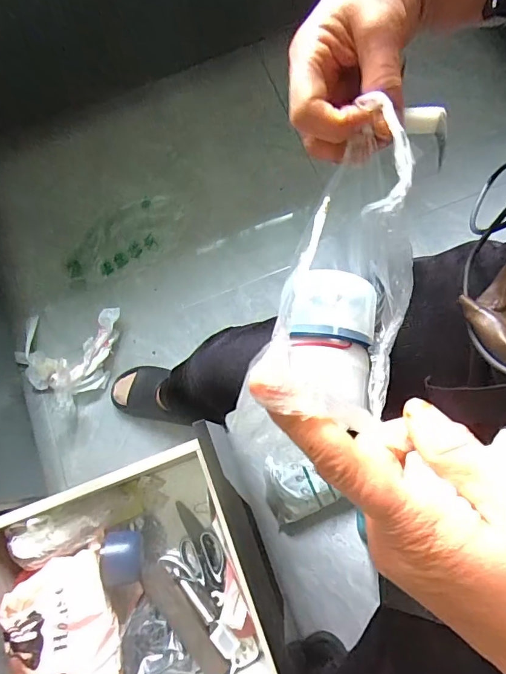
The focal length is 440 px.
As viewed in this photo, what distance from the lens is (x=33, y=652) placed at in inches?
26.54

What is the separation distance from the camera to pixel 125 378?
3.237 ft

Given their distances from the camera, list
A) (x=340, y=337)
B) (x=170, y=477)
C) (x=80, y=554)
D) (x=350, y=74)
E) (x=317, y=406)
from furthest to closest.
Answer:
(x=170, y=477), (x=80, y=554), (x=340, y=337), (x=350, y=74), (x=317, y=406)

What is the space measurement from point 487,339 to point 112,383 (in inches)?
34.65

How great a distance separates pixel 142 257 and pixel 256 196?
329mm

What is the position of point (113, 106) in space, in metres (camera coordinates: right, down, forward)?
(-0.432, -0.715, 1.393)

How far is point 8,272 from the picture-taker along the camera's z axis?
1.110 metres

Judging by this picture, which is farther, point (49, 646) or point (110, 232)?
point (110, 232)

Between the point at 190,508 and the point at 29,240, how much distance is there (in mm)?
826

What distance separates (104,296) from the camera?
1094 millimetres

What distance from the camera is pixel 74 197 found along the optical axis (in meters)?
1.274

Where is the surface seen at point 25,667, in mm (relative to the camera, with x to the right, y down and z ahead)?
(-347, 504, 675)

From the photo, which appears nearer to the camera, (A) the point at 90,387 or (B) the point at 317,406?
(B) the point at 317,406

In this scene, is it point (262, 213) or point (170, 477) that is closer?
point (170, 477)

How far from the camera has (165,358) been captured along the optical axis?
1.052 metres

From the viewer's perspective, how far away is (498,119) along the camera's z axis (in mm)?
384

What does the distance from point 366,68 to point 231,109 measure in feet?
3.859

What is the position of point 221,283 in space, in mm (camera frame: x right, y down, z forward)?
(-77, -131, 1095)

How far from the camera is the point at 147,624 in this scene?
2.470 feet

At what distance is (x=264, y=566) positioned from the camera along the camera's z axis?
68.2 cm

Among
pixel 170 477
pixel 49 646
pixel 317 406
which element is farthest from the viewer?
pixel 170 477

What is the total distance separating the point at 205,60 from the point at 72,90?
380 millimetres

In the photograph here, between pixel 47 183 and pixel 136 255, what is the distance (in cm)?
38.1
